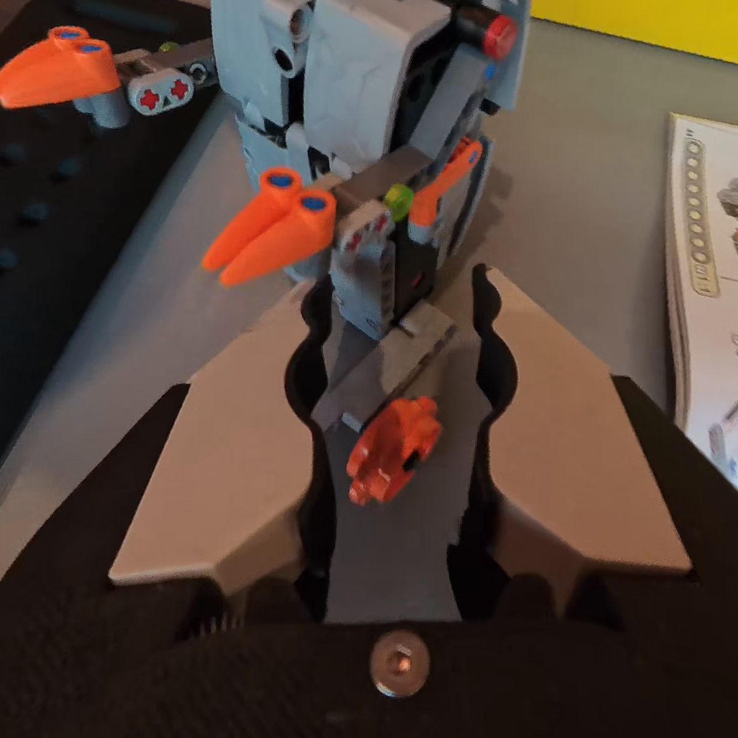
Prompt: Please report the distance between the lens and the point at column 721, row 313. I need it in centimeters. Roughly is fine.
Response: Maybe 18 centimeters.

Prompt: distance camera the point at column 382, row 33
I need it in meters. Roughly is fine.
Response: Close to 0.09 meters.

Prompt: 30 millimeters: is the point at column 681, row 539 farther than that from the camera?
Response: Yes

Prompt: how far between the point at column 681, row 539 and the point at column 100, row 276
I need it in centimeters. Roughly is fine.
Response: I'd say 21 centimeters.

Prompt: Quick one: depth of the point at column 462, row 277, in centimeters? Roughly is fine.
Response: 20 centimeters or so.

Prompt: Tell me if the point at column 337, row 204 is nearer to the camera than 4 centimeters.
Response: No

